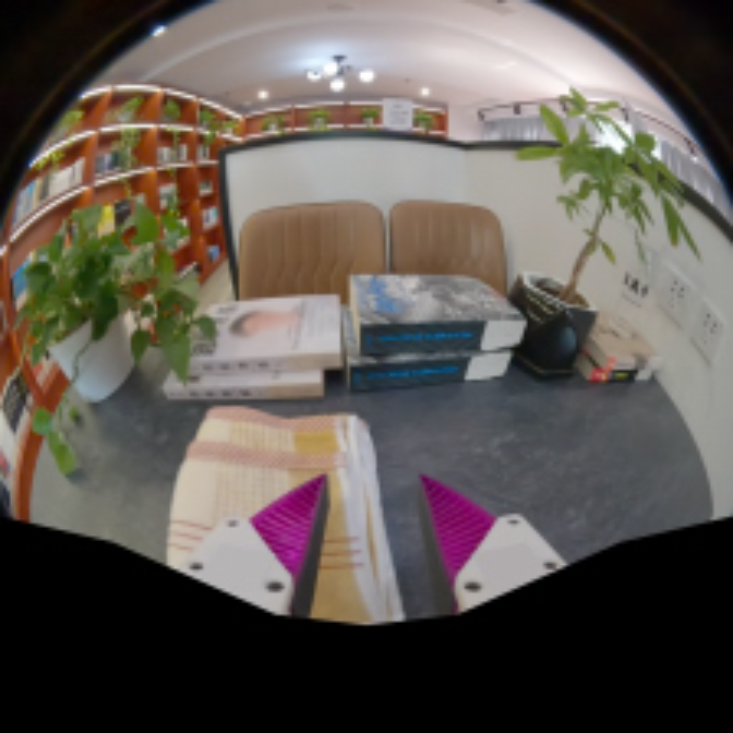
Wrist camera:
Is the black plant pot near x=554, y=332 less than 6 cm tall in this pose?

No

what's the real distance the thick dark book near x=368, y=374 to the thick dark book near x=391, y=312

The distance of the thick dark book near x=368, y=374 from the thick dark book near x=391, y=312 is about 7.3 cm.

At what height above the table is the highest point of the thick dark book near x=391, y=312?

Measured up from the table, the highest point of the thick dark book near x=391, y=312 is at 8.6 cm.

